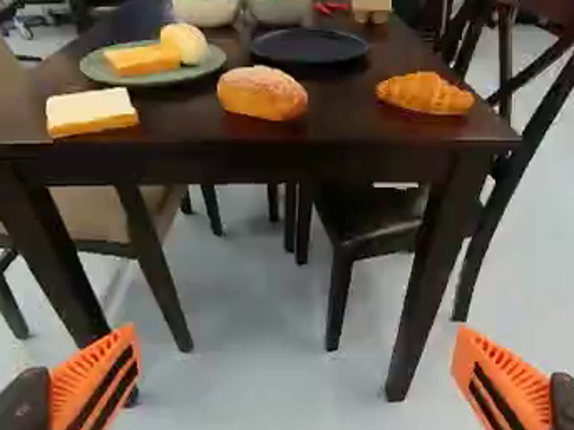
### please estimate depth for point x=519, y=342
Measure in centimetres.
106.0 centimetres

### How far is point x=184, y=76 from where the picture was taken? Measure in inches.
27.4 inches

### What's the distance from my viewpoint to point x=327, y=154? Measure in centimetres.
54.2 centimetres

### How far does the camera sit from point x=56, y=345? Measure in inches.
41.8 inches

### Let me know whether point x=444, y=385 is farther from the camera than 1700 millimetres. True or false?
false

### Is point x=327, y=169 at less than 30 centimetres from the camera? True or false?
false

